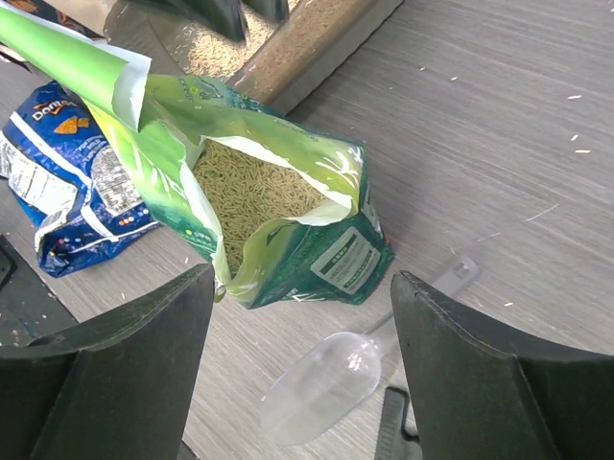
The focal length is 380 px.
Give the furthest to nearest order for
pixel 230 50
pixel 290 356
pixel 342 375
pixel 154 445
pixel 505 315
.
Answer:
pixel 230 50 → pixel 290 356 → pixel 342 375 → pixel 505 315 → pixel 154 445

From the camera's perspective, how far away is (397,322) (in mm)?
139

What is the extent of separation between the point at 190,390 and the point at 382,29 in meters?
0.42

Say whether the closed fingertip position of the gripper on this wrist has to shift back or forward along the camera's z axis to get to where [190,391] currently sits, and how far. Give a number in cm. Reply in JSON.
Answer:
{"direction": "back", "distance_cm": 2.6}

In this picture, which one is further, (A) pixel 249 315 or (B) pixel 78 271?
(B) pixel 78 271

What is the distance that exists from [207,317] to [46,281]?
1.612 ft

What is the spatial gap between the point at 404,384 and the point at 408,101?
27.8 cm

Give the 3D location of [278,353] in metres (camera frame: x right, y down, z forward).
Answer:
(-0.030, 0.126, 0.382)

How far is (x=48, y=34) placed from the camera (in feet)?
0.43

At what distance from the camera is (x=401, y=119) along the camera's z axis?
1.263ft

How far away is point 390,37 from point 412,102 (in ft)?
0.27

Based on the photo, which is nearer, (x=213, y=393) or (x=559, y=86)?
(x=559, y=86)

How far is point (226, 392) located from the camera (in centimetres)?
39.3

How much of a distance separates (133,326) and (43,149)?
51.3 centimetres

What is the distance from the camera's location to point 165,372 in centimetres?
10.1

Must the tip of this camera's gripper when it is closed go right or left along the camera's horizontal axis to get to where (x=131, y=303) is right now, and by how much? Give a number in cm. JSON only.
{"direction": "left", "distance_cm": 4.6}

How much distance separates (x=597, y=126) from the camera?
0.32 meters

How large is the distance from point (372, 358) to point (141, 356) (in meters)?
0.29

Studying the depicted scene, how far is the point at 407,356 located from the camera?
0.412 ft

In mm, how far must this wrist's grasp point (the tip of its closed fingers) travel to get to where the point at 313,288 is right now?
143

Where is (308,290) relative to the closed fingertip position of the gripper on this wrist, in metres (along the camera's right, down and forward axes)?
(0.003, 0.029, 0.137)

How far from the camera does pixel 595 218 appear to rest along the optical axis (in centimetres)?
31.0

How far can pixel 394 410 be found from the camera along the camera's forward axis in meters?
0.33

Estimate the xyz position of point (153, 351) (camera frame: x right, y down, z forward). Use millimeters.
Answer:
(-39, 30, 93)

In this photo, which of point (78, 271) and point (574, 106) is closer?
point (574, 106)

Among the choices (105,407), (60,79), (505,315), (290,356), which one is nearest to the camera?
(105,407)

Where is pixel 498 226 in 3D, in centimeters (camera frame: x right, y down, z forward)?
(17.0, -0.3, 33.5)
